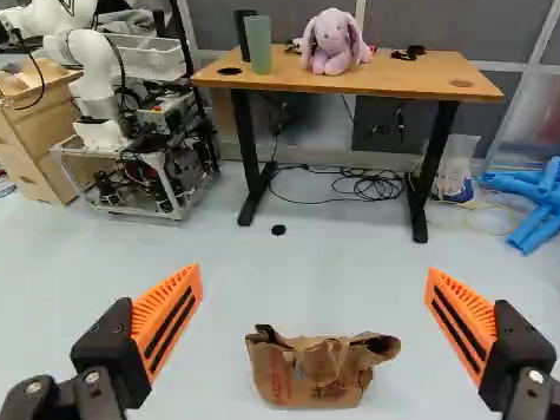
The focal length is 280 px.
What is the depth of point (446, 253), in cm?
131.9
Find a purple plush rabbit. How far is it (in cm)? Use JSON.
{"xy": [331, 41], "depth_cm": 97.1}
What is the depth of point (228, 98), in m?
1.64
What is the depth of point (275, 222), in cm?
145.0
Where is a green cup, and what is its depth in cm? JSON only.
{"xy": [258, 44], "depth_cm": 95.9}
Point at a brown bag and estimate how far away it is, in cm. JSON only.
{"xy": [311, 372], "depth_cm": 73.5}
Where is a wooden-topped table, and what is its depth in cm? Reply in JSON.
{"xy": [401, 77], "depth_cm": 102.0}
